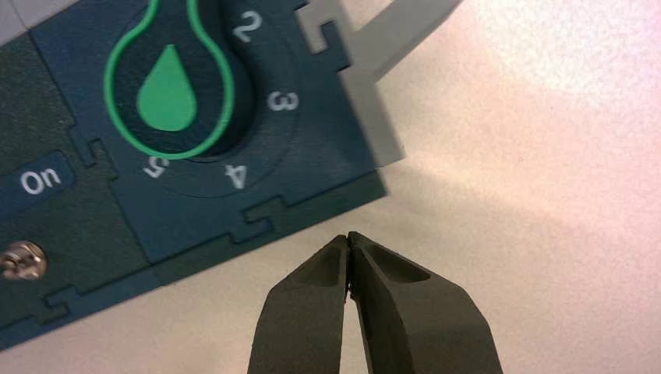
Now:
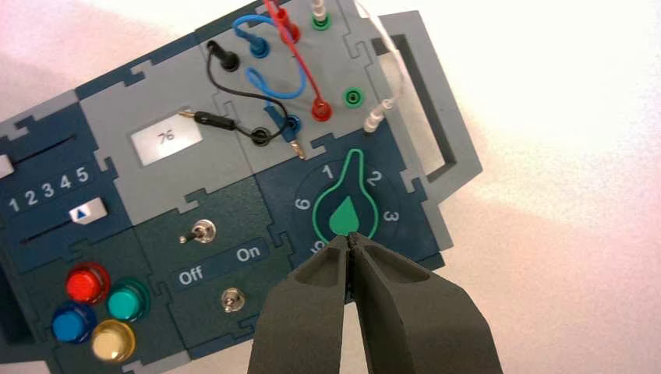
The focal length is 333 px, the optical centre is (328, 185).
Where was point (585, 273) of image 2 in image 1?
out of view
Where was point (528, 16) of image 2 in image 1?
out of view
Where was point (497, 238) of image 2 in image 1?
[651, 151]
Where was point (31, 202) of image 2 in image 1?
out of view
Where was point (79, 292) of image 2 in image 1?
out of view
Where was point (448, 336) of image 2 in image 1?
on the gripper
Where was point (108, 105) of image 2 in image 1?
out of view
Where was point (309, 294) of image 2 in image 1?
on the gripper
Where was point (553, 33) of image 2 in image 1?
out of view
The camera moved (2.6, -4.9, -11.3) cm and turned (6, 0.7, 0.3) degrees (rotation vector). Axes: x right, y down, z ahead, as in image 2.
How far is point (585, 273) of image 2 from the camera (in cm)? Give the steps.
Match in image 1: out of view, so can't triangulate
Estimated depth ~ 29.7 cm
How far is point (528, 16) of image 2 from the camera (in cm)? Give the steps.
Match in image 1: out of view, so can't triangulate
Estimated depth ~ 29.1 cm
